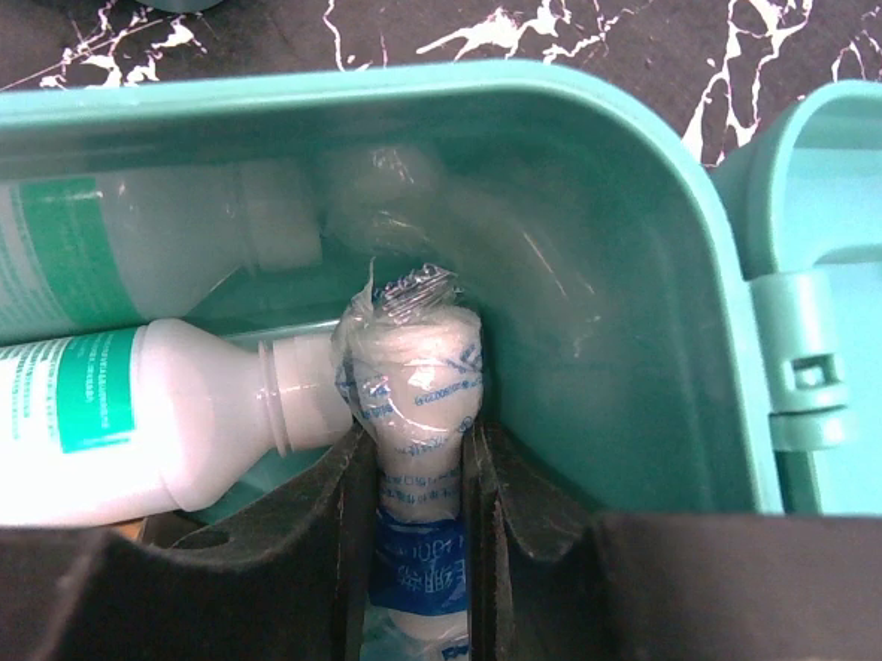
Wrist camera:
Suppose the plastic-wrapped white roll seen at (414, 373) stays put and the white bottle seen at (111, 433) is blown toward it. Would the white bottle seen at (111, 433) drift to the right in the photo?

Yes

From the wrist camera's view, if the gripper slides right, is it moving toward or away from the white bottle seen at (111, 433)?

Away from

